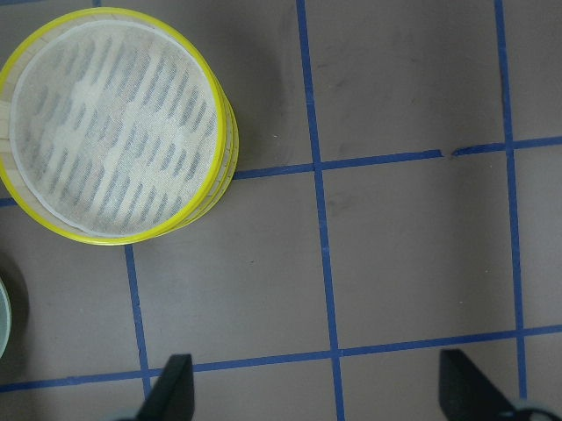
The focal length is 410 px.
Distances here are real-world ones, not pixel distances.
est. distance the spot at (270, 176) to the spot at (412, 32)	24.1 centimetres
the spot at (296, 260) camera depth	50.6 centimetres
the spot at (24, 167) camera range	40.5 centimetres
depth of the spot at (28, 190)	40.7 centimetres
